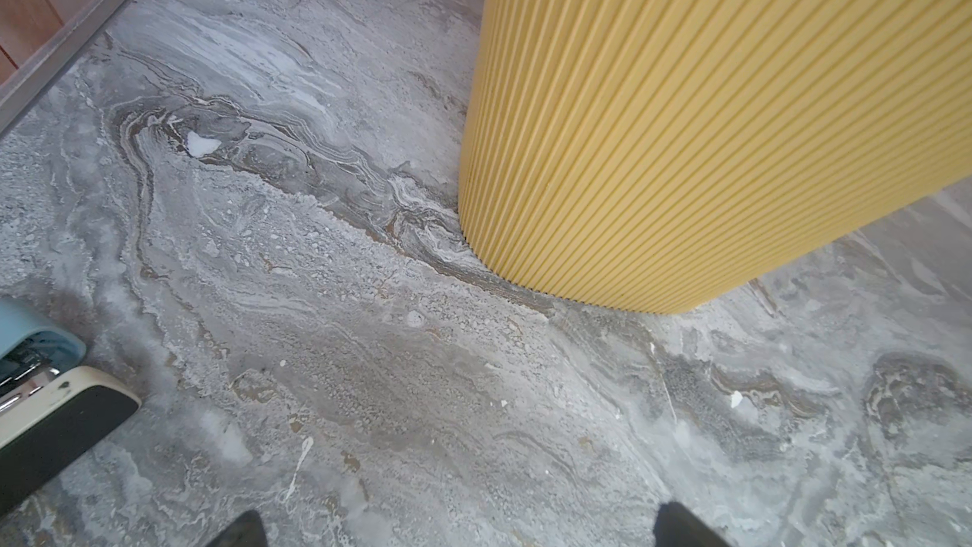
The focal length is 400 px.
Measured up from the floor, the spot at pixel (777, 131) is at 15.1 centimeters.
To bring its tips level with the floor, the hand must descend 12.1 centimeters.
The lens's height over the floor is 22.6 centimeters.
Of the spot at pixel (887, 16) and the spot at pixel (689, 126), the spot at pixel (689, 126) is lower.
